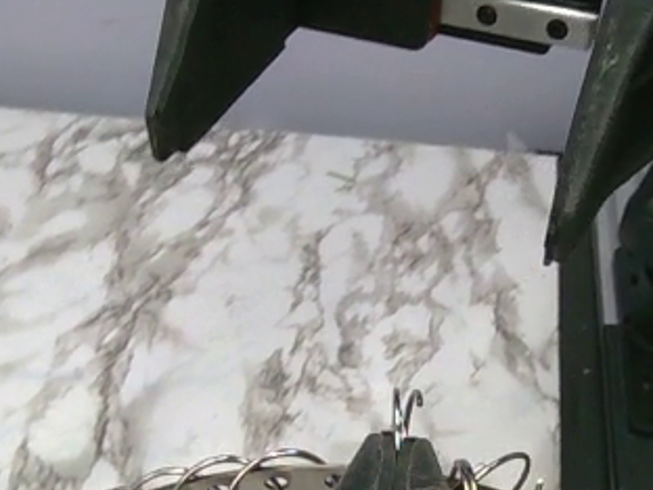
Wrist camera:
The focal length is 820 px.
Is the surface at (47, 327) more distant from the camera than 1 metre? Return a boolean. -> False
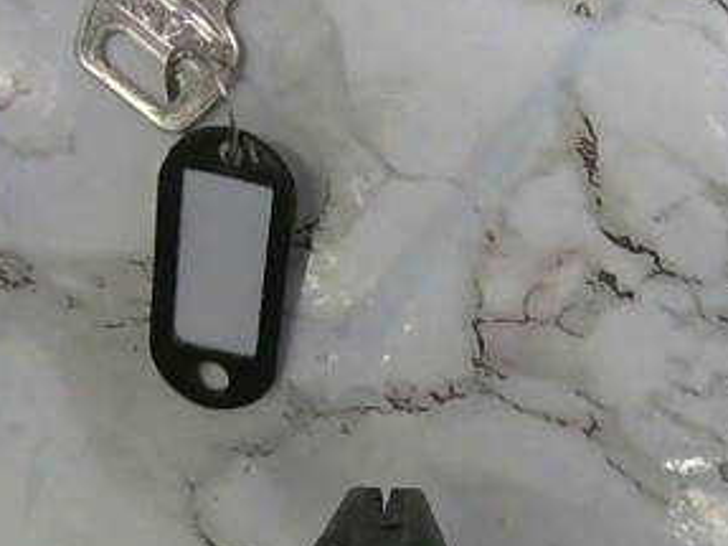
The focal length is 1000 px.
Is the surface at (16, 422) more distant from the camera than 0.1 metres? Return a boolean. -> True
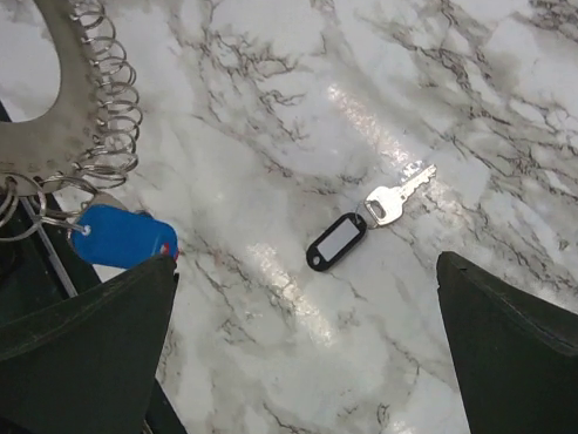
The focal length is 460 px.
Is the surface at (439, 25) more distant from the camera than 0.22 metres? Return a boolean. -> True
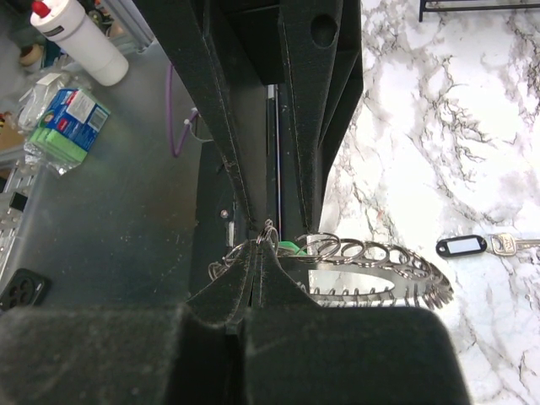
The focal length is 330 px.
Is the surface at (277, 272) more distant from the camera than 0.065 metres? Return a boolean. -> True
